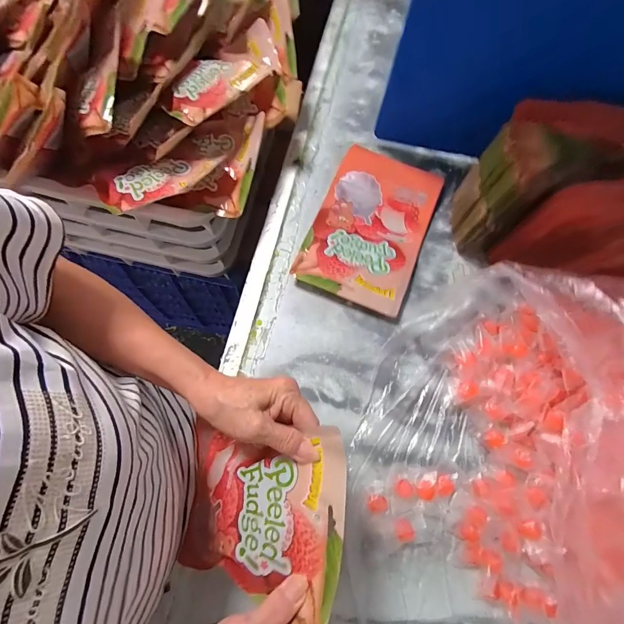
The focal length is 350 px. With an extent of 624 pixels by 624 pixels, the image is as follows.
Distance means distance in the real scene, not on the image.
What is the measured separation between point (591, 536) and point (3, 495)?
19.75 inches

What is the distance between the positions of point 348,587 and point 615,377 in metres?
0.369

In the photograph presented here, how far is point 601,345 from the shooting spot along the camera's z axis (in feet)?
1.340

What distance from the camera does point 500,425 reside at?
17.11 inches

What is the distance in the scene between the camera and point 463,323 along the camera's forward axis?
48.0 cm

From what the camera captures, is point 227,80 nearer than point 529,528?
No

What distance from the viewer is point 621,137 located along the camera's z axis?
0.407 metres

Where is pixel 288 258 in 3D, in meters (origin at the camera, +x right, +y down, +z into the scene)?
(-0.034, -0.076, 0.504)

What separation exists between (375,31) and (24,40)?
1.863ft

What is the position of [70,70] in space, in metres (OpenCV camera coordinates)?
(-0.303, -0.302, 0.448)

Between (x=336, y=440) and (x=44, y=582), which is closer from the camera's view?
(x=44, y=582)

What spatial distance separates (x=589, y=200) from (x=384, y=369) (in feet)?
0.941

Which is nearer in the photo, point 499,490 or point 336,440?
point 336,440

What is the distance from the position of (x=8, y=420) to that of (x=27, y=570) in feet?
0.271

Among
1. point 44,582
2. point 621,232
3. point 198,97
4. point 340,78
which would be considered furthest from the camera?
point 340,78

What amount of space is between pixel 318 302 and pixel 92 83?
39.4 cm

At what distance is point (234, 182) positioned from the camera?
485 mm

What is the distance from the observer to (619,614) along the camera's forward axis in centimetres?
33.8

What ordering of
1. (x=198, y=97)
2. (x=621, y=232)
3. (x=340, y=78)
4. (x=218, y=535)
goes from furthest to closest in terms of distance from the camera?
(x=340, y=78) → (x=198, y=97) → (x=621, y=232) → (x=218, y=535)

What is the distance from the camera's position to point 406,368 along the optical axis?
46.3 centimetres

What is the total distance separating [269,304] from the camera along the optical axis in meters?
0.482

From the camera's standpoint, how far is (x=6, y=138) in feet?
1.470

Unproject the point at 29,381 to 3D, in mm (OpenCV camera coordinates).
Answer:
(-165, 41, 204)
